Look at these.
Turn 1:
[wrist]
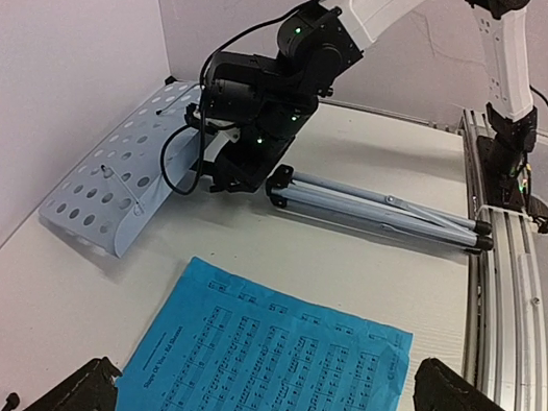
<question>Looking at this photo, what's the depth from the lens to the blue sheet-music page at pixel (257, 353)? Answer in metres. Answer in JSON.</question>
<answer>{"value_m": 0.377}</answer>
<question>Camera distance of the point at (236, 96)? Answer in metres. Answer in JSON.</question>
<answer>{"value_m": 0.344}</answer>
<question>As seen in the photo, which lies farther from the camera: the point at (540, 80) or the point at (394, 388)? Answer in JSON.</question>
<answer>{"value": "point at (540, 80)"}</answer>
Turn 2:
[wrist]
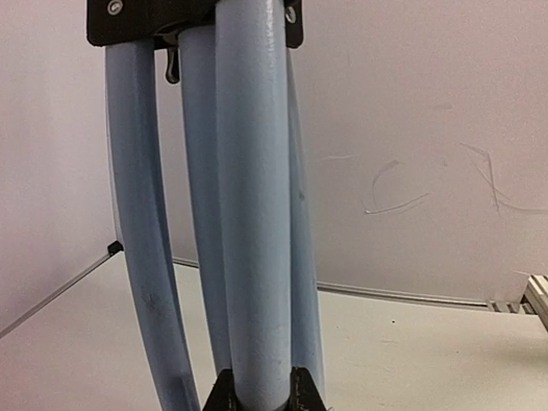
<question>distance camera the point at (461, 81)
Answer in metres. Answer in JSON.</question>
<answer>{"value_m": 0.427}</answer>
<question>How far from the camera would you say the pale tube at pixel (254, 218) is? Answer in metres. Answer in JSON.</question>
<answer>{"value_m": 0.060}</answer>
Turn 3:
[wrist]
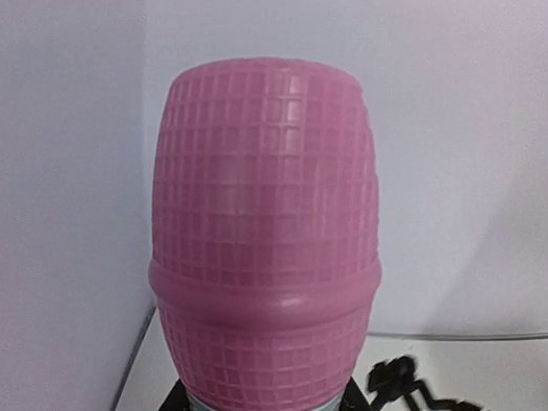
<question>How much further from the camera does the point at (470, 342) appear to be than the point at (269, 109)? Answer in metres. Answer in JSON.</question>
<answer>{"value_m": 0.571}</answer>
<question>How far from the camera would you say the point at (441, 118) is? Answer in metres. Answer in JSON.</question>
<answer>{"value_m": 0.444}</answer>
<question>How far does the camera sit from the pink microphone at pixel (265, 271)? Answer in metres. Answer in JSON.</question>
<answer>{"value_m": 0.056}</answer>
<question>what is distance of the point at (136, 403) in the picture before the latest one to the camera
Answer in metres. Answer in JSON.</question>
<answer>{"value_m": 0.294}</answer>
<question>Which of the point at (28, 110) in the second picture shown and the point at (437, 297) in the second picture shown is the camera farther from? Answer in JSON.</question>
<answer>{"value": "point at (437, 297) in the second picture shown"}</answer>
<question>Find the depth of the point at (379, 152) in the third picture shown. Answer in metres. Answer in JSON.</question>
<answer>{"value_m": 0.477}</answer>
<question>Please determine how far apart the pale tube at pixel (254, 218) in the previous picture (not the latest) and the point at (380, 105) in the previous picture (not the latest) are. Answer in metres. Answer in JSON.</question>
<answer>{"value_m": 0.452}</answer>
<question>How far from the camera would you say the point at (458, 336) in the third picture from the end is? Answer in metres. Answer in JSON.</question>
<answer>{"value_m": 0.380}</answer>
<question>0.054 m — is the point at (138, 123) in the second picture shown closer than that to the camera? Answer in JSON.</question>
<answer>{"value": false}</answer>
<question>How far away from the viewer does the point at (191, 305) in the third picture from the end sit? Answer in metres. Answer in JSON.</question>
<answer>{"value_m": 0.419}</answer>
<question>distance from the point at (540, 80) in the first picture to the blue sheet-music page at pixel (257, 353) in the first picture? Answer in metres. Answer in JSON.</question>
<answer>{"value_m": 0.766}</answer>
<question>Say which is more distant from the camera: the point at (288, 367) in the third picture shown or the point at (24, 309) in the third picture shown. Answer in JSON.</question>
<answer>{"value": "point at (24, 309) in the third picture shown"}</answer>
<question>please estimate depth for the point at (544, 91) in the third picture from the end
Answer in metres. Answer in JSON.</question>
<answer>{"value_m": 0.599}</answer>
